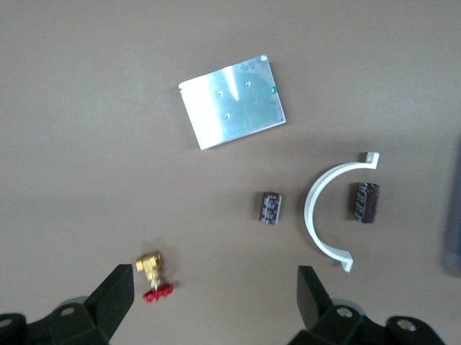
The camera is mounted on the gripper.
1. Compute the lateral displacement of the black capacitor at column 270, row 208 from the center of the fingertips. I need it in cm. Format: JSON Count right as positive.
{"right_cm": 6.9}
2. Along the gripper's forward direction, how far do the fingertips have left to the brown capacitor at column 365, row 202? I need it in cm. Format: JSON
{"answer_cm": 27.2}
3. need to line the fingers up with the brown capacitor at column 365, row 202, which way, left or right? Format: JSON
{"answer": "right"}
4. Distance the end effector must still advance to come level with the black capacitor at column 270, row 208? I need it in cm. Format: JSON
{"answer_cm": 27.3}
